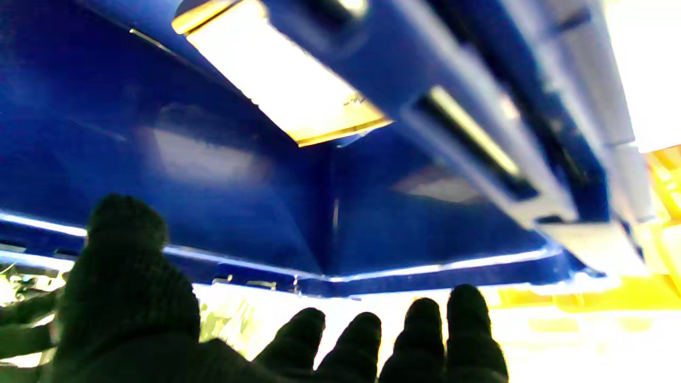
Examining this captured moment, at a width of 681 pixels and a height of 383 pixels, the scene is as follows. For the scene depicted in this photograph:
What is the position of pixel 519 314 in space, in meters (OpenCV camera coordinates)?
(0.307, 0.183, 0.478)

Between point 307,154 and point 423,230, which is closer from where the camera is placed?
point 423,230

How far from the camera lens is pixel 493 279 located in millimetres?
156

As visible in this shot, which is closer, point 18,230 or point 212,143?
point 18,230

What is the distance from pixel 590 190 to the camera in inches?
2.25

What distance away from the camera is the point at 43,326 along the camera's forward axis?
0.758ft

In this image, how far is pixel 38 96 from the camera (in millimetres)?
143

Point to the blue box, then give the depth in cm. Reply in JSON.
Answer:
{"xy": [224, 176], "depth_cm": 20.4}

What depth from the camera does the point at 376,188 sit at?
232mm

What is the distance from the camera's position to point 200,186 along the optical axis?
0.629 feet

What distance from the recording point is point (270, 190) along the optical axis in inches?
8.95

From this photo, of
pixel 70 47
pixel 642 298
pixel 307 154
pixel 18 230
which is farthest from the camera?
pixel 642 298

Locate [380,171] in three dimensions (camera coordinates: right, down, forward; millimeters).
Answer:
(37, -26, 234)

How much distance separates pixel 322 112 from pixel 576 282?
6.27 inches

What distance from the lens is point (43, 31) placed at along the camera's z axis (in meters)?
0.149

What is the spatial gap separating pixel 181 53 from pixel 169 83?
22 millimetres

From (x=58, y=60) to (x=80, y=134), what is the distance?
0.134 feet

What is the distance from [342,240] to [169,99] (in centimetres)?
16.1
